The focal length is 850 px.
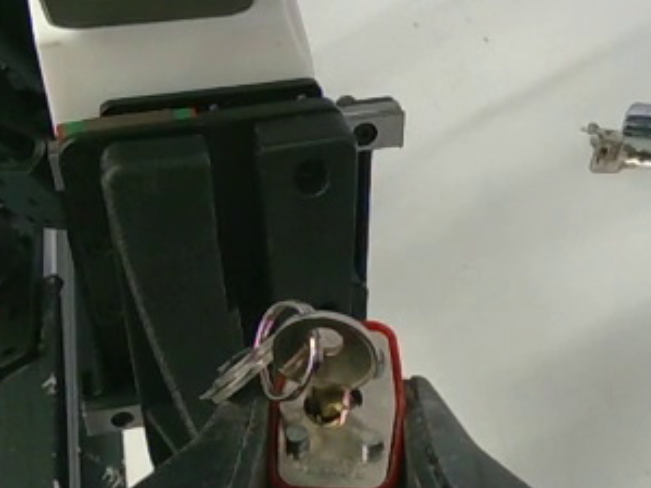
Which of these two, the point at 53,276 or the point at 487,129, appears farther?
the point at 53,276

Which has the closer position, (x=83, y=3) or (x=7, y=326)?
(x=83, y=3)

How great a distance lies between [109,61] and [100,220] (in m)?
0.034

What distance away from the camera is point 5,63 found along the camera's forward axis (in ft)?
0.800

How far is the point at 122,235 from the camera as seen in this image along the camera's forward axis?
0.172 metres

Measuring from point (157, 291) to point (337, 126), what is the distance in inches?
1.99

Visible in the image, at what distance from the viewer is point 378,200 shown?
1.638ft

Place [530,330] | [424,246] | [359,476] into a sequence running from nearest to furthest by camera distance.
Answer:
1. [359,476]
2. [530,330]
3. [424,246]

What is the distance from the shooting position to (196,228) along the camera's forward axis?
0.174 metres

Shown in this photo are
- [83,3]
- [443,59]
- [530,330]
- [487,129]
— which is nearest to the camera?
[83,3]

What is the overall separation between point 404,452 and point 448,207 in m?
0.366

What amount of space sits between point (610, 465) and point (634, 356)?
52 millimetres

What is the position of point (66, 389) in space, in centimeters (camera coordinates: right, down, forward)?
(-16.0, 9.0, 52.4)

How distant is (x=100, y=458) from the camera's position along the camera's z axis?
486mm

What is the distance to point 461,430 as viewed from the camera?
0.111m

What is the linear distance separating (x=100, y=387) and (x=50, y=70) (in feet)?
0.294

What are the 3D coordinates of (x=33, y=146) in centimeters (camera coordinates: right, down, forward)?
(-10.0, -3.3, 29.4)

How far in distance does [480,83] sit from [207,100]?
0.364 m

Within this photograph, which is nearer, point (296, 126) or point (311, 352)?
point (311, 352)

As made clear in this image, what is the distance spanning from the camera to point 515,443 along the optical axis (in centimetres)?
36.7

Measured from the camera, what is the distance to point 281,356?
0.423 feet

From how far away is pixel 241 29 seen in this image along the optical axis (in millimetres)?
181

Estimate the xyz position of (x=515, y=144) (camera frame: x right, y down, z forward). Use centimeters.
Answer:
(10.7, -5.6, 47.9)
